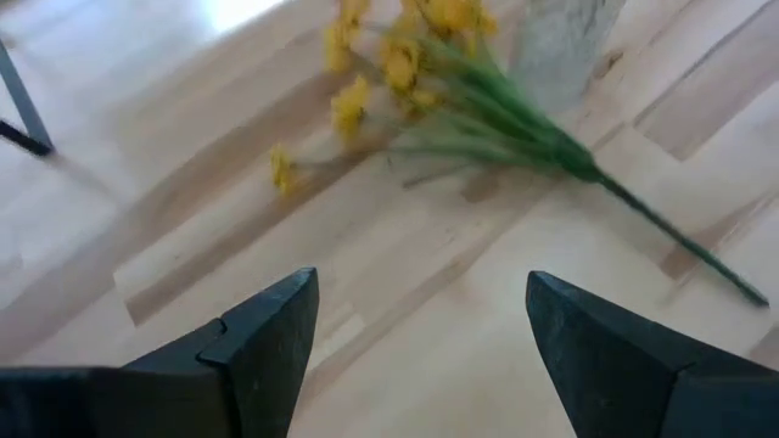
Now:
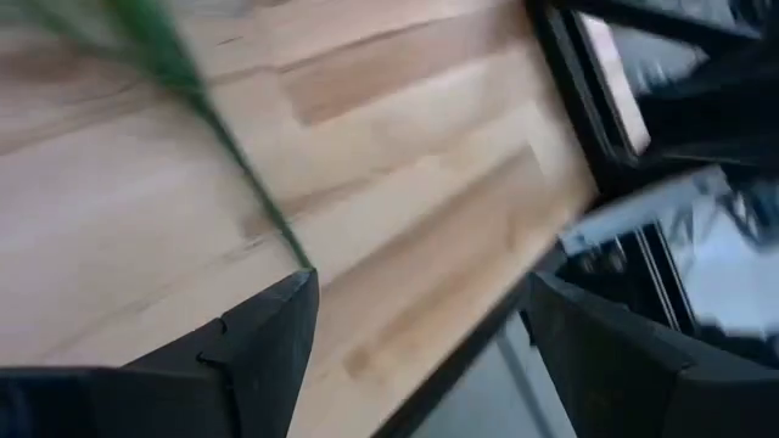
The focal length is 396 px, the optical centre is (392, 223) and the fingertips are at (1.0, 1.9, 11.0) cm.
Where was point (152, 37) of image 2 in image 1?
[538, 135]
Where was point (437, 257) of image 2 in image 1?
out of view
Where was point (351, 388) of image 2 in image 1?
out of view
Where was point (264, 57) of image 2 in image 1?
[617, 117]
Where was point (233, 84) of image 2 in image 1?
[604, 147]
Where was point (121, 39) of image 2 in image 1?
[511, 149]
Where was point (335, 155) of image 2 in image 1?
[726, 175]
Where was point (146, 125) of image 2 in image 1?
[555, 204]
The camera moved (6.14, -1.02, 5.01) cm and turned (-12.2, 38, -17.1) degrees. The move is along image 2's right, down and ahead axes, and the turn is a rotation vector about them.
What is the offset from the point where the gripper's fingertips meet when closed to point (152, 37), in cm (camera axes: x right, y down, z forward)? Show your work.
Match in image 1: (538, 135)
Lens distortion: small
Corrected for the turn = (538, 135) rotated by (12.2, -38, 17.1) degrees = (303, 53)
Shift in x = 303 - 152 = 151 px
Pixels from centre = 303 - 392 = -89 px
Depth = (focal length × move right - pixels from centre × move ahead) / shift = (396 × 6.14 - (-89) × 5.01) / 151 = (2431.44 - (-445.89)) / 151 = 2877.33 / 151 = 19.1 cm
Right of the camera ≈ -11.7 cm
Down from the camera ≈ -9.1 cm
From the fingertips = (right, down, depth) - fingertips = (-11.7, -9.1, 19.1) - (1.0, 1.9, 11.0) = (-12.7, -11.0, 8.1) cm
Between the fingers? no
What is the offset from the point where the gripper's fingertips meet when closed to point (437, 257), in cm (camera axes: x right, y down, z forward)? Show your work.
Match in image 1: out of view, so can't triangulate
Depth by eye ≈ 28.3 cm
Right of the camera = (x - centre x) × depth / focal length = (437 - 392) × 28.3 / 396 = 3.2 cm
Down from the camera = (y - centre y) × depth / focal length = (257 - 223) × 28.3 / 396 = 2.4 cm
From the fingertips = (right, down, depth) - fingertips = (3.2, 2.4, 28.3) - (1.0, 1.9, 11.0) = (2.2, 0.5, 17.3) cm
Between the fingers? no
